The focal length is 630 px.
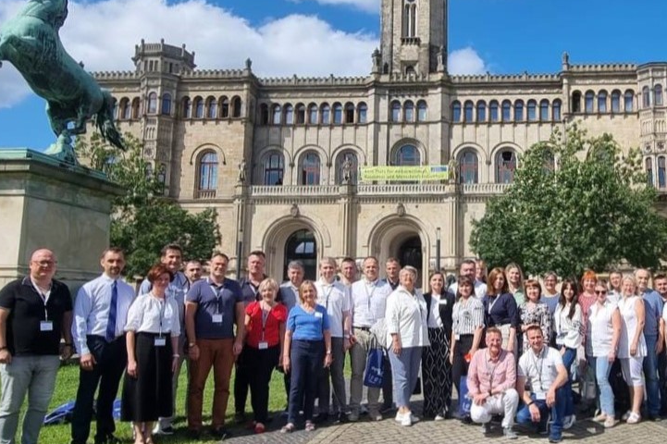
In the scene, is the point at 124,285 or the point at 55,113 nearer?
the point at 124,285

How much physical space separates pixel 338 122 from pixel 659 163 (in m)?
24.1

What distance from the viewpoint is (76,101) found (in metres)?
13.5

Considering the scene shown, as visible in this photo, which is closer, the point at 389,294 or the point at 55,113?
the point at 389,294

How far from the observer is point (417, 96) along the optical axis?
48266 mm

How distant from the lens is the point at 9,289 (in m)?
6.98

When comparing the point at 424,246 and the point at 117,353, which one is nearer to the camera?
the point at 117,353

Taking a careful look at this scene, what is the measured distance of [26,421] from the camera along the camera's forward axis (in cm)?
720

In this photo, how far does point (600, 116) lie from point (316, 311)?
4304 cm

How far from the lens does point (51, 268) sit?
23.5ft

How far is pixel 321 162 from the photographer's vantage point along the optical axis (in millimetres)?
49658

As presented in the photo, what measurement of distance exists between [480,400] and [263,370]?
3.02 metres

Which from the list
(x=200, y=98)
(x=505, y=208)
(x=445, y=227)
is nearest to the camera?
(x=505, y=208)

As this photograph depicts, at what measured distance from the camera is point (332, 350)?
941cm

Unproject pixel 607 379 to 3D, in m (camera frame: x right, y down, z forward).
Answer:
(4.13, 2.38, 9.29)

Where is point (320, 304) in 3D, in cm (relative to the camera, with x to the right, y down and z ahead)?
(-18, 121, 921)

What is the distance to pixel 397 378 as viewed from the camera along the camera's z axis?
30.3ft

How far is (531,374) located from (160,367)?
16.2ft

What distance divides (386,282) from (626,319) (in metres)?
3.81

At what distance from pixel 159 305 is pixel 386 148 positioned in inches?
1625

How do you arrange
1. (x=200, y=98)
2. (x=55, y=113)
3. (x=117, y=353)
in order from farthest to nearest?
(x=200, y=98)
(x=55, y=113)
(x=117, y=353)

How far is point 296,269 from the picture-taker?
31.7 feet

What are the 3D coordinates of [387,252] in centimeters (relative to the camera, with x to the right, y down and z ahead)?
(389, 223, 4513)
